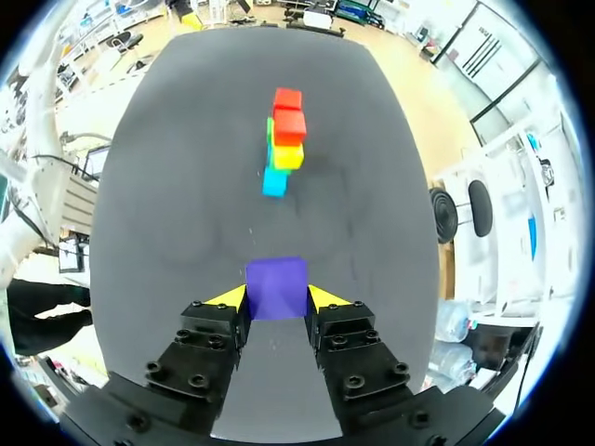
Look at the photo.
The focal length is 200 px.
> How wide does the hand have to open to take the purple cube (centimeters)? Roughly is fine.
3 centimeters
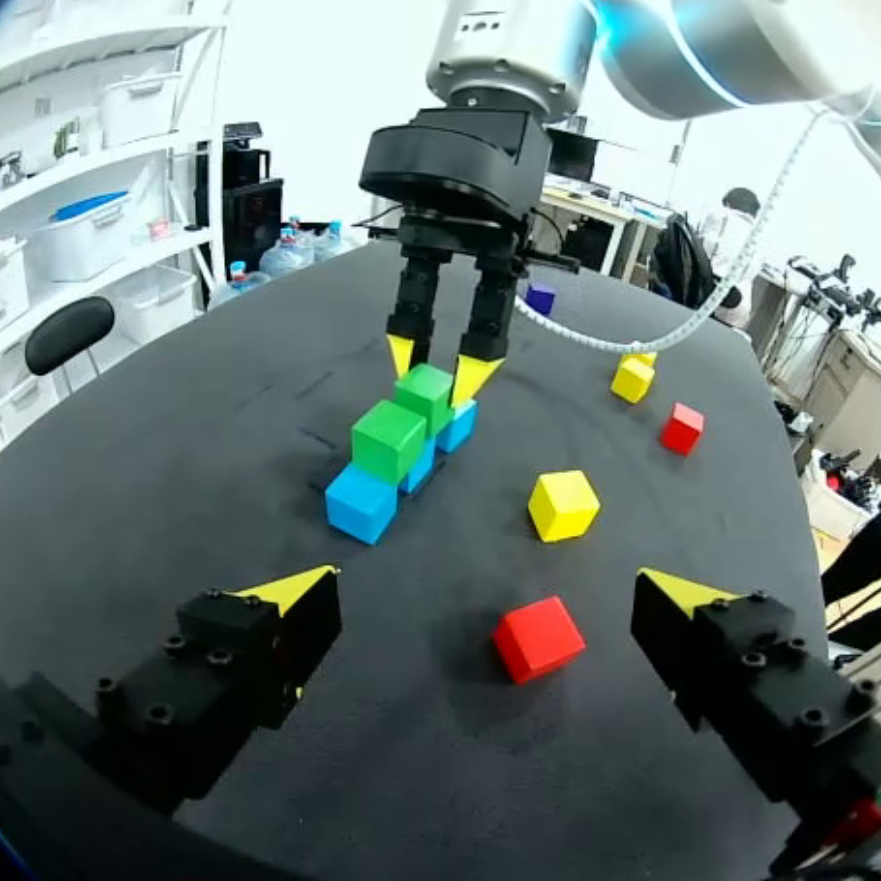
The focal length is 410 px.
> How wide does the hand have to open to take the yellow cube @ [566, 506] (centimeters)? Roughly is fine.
4 centimeters
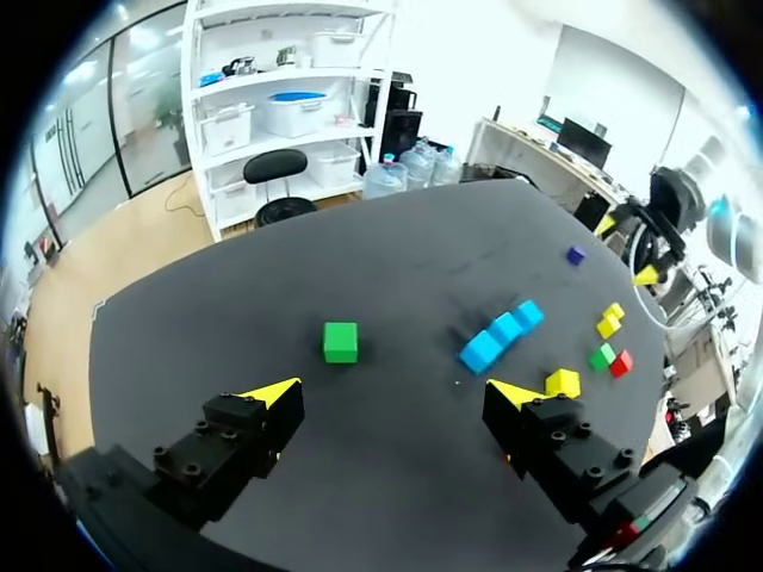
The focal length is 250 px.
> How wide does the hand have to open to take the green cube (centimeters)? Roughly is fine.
3 centimeters
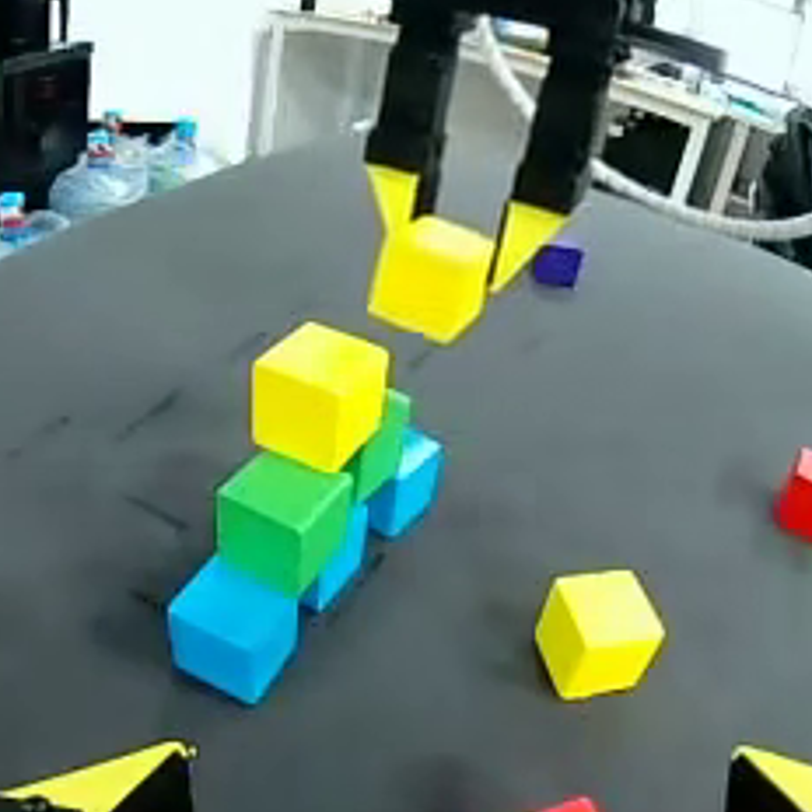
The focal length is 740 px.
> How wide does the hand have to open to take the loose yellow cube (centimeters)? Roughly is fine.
4 centimeters
